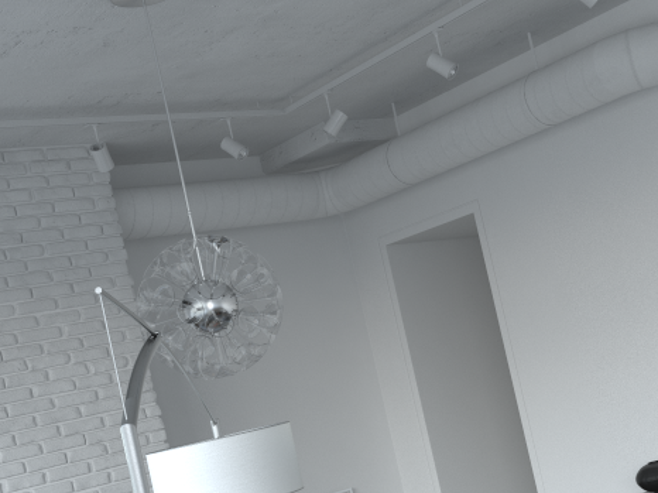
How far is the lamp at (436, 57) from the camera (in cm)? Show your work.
Opposite edges: (432, 32), (453, 76)
Actual size ≈ 23.7 cm
Apparent size = sqrt((453 - 432)^2 + (76 - 32)^2) = 49 px
Focal length ≈ 1250 px
Depth = focal length * actual size / apparent size = 1250 * 23.7 / 49 = 604.6 cm
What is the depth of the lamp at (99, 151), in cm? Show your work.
Opposite edges: (90, 126), (109, 172)
Actual size ≈ 25.5 cm
Apparent size = sqrt((109 - 90)^2 + (172 - 126)^2) = 50 px
Depth = focal length * actual size / apparent size = 1250 * 25.5 / 50 = 637.5 cm
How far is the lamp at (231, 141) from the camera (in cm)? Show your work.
Opposite edges: (225, 120), (247, 156)
Actual size ≈ 23.2 cm
Apparent size = sqrt((247 - 225)^2 + (156 - 120)^2) = 42 px
Depth = focal length * actual size / apparent size = 1250 * 23.2 / 42 = 690.5 cm
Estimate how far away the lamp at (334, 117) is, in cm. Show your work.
Opposite edges: (327, 92), (325, 133)
Actual size ≈ 22.7 cm
Apparent size = sqrt((327 - 325)^2 + (133 - 92)^2) = 41 px
Depth = focal length * actual size / apparent size = 1250 * 22.7 / 41 = 692.1 cm
